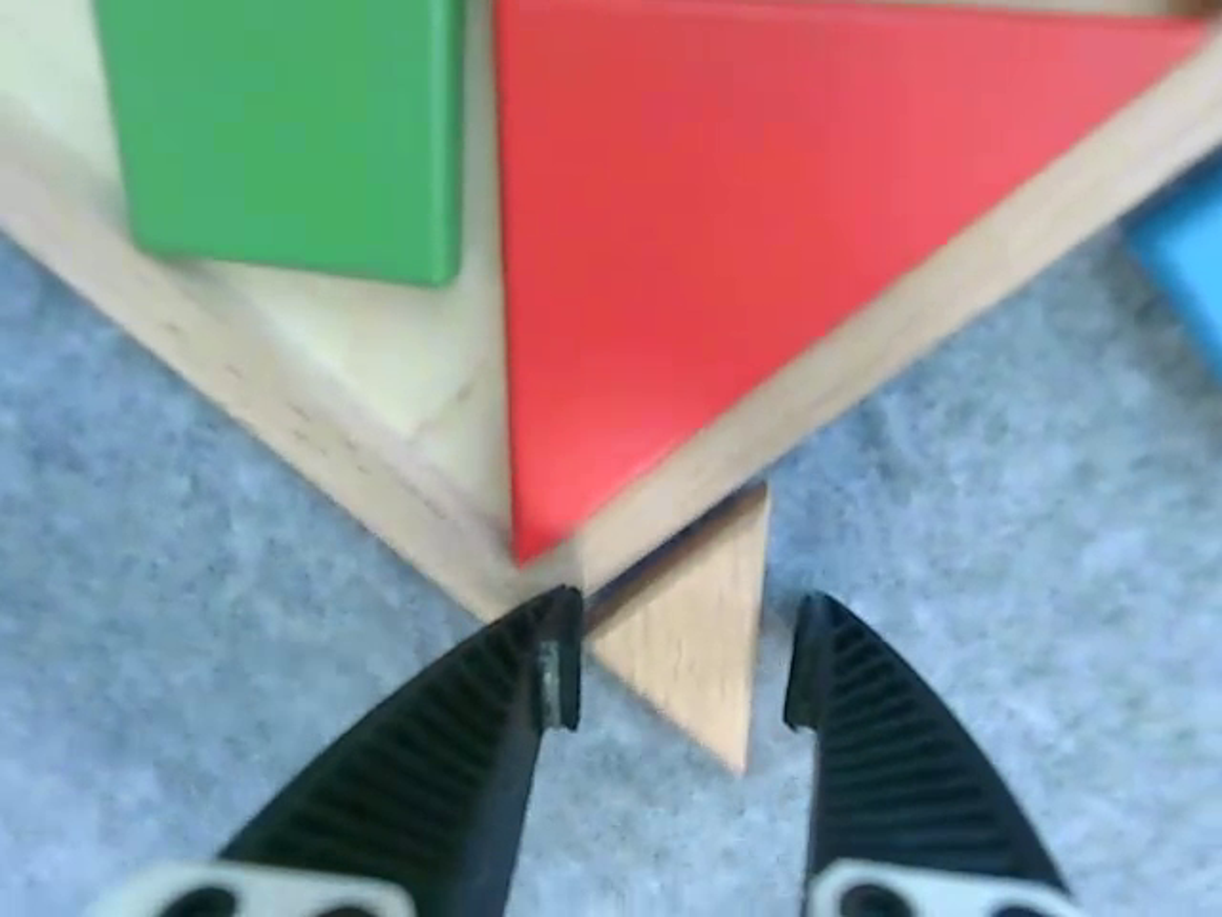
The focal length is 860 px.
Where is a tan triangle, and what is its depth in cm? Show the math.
Location: (680, 635)
Opposite edges: (614, 616), (756, 629)
Size in the image = √((756 − 614)² + (629 − 616)²) = 143 px
True size ≈ 1.9 cm
Depth = focal length × true size ÷ size in the image = 860 × 1.9 ÷ 143 = 11.4 cm
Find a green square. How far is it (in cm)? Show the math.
Location: (291, 132)
Opposite edges: (119, 142), (461, 142)
Size in the image = 461 − 119 = 342 px
True size ≈ 3.4 cm
Depth = focal length × true size ÷ size in the image = 860 × 3.4 ÷ 342 = 8.5 cm
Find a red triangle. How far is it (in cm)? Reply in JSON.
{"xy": [728, 170], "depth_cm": 8.5}
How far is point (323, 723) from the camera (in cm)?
13.9
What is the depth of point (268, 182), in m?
0.088
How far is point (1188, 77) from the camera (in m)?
0.080
